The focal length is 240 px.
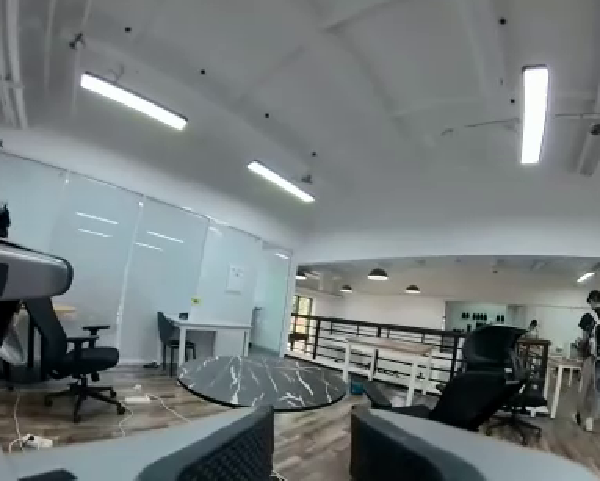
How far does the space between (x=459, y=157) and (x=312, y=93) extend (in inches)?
88.08

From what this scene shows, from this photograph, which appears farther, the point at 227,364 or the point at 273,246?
the point at 273,246

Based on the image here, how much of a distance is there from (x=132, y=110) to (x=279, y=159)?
7.575ft

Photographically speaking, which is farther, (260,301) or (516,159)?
(260,301)

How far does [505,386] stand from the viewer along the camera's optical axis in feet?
1.867

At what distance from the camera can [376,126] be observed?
310.7 cm

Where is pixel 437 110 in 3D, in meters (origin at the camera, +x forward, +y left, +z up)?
(2.566, -1.618, 1.660)

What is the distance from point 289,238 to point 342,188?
4.782 feet

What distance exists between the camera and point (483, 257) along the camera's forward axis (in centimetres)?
276.8

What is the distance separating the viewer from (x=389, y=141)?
10.842ft

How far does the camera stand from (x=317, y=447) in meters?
1.299

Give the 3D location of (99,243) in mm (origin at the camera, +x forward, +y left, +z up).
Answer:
(2559, 2518, 80)

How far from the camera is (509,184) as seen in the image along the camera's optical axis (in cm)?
273.4

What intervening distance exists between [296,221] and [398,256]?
2.303 m

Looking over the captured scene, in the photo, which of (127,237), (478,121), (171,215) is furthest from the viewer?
(171,215)

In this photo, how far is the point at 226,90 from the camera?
9.634ft

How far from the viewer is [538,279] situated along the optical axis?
11.037 feet

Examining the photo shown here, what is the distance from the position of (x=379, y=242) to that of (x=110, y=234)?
395.5 centimetres

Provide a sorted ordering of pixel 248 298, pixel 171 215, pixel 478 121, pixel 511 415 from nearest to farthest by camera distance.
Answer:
pixel 511 415, pixel 478 121, pixel 171 215, pixel 248 298

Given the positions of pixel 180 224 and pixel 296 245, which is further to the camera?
pixel 296 245

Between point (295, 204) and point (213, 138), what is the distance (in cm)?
207.6

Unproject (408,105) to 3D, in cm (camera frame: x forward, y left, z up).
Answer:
(266.2, -126.8, 169.9)

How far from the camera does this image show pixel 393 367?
3160mm
